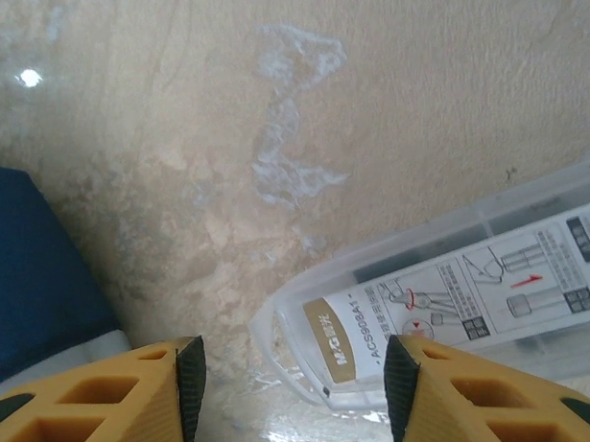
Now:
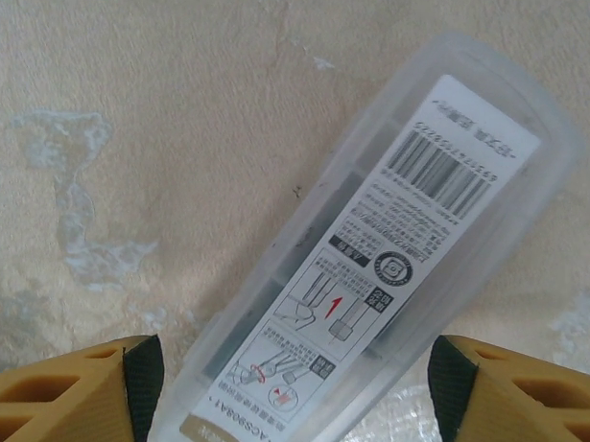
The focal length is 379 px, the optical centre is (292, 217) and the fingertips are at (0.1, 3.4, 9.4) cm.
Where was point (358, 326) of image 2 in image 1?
[540, 312]
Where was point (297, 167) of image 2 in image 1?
[521, 149]
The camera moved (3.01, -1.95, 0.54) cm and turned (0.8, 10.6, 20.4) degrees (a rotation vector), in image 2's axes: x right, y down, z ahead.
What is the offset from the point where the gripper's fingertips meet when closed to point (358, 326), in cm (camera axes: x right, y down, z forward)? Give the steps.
Same point in image 1: (540, 312)
Lens distortion: small
With the camera's turn undone = (540, 312) rotated by (-0.8, -10.6, -20.4) degrees = (467, 236)
Disparity in x = 467 - 358 = 109 px
Pixels from centre = 467 - 292 = 175 px
Depth = (focal length × move right - pixels from centre × move ahead) / disparity = (379 × 3.01 - 175 × 0.54) / 109 = (1140.79 - 94.5) / 109 = 1046.29 / 109 = 9.6 cm
Right of the camera = (x - centre x) × depth / focal length = (358 - 292) × 9.6 / 379 = 1.7 cm
Down from the camera = (y - centre y) × depth / focal length = (326 - 217) × 9.6 / 379 = 2.8 cm
From the fingertips = (right, down, depth) - fingertips = (1.7, 2.8, 9.6) - (0.1, 3.4, 9.4) = (1.6, -0.6, 0.2) cm
Between the fingers? maybe
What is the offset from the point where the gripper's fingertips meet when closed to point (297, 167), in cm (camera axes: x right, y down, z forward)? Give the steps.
Same point in image 1: (521, 149)
Lens distortion: small
With the camera's turn undone = (521, 149) rotated by (-0.8, -10.6, -20.4) degrees = (402, 102)
Disparity in x = 402 - 297 = 105 px
Pixels from centre = 402 - 292 = 110 px
Depth = (focal length × move right - pixels from centre × move ahead) / disparity = (379 × 3.01 - 110 × 0.54) / 105 = (1140.79 - 59.4) / 105 = 1081.39 / 105 = 10.3 cm
Right of the camera = (x - centre x) × depth / focal length = (297 - 292) × 10.3 / 379 = 0.1 cm
Down from the camera = (y - centre y) × depth / focal length = (167 - 217) × 10.3 / 379 = -1.4 cm
From the fingertips = (right, down, depth) - fingertips = (0.1, -1.4, 10.3) - (0.1, 3.4, 9.4) = (0.0, -4.8, 0.9) cm
Between the fingers? no
